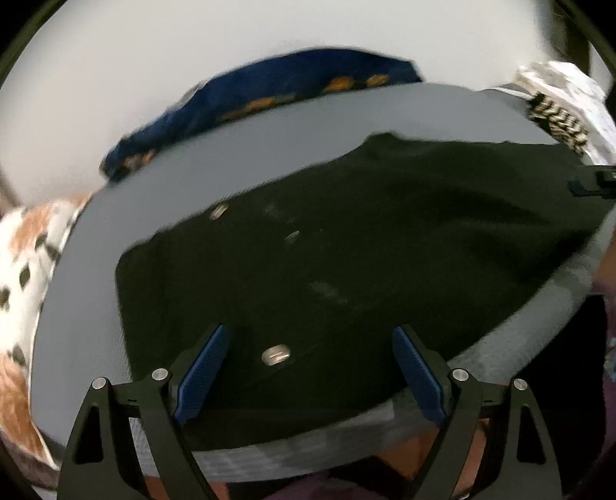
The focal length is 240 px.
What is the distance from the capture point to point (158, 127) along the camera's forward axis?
377 millimetres

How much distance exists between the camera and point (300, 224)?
17.6 cm

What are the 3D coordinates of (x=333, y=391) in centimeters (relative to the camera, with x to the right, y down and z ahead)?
(1.3, 6.9, 11.3)

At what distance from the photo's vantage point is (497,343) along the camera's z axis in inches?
4.48

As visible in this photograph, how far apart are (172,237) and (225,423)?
15.4 cm

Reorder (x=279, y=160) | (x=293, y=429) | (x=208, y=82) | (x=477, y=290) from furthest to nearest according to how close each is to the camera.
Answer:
1. (x=208, y=82)
2. (x=279, y=160)
3. (x=477, y=290)
4. (x=293, y=429)

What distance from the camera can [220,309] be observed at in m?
0.15

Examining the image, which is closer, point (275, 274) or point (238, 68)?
point (275, 274)

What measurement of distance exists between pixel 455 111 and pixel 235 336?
51.5 cm

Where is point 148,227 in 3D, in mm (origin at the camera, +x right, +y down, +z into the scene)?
(-209, -45, 260)

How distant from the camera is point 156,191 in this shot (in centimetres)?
31.3

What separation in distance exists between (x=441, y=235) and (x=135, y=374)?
247 millimetres

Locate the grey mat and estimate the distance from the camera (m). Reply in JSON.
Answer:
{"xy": [347, 115], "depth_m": 0.343}

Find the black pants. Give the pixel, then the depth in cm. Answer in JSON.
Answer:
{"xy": [347, 262], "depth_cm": 15.6}

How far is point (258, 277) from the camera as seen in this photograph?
158 mm

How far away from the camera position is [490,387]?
61 millimetres

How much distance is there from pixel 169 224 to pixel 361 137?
27.3 centimetres

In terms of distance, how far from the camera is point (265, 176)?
0.874 feet

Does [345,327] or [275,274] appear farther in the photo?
[275,274]
